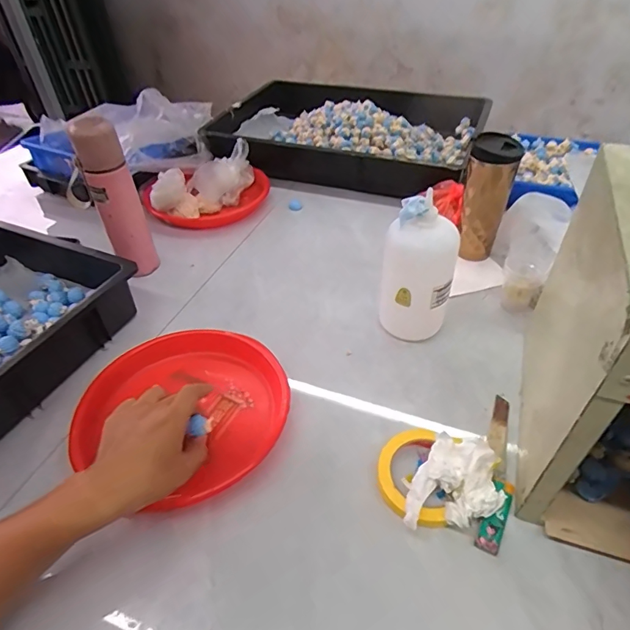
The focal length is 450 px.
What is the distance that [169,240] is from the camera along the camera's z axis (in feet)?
2.842

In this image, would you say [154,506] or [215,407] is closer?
[154,506]

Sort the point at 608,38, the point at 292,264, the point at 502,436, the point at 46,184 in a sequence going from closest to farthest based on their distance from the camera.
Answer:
the point at 502,436 < the point at 292,264 < the point at 46,184 < the point at 608,38

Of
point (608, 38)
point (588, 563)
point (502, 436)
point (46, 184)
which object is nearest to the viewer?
point (588, 563)

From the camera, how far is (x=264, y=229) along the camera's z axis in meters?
0.893

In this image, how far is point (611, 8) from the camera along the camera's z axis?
160.5cm

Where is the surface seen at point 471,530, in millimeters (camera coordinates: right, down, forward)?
(159, 218, 458)

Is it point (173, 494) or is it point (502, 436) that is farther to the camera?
point (502, 436)

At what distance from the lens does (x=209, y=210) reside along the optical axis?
36.24 inches

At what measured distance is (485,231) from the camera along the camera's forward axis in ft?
2.466

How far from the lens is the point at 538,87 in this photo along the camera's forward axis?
6.061 feet

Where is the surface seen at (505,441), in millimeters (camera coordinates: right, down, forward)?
(224, 148, 531)

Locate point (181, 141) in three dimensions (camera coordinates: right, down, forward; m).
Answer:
(-0.286, -0.372, 0.970)

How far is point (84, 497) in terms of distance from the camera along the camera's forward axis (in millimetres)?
400

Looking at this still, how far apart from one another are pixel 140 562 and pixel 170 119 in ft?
2.823

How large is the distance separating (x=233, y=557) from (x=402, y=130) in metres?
0.922

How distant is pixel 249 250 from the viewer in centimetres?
84.4

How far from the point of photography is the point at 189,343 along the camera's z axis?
64.0cm

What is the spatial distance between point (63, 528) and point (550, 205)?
0.727m

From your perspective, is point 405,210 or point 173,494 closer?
point 173,494

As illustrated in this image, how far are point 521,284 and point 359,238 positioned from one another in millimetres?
302

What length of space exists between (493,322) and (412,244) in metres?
0.212

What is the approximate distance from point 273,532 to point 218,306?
0.390 metres
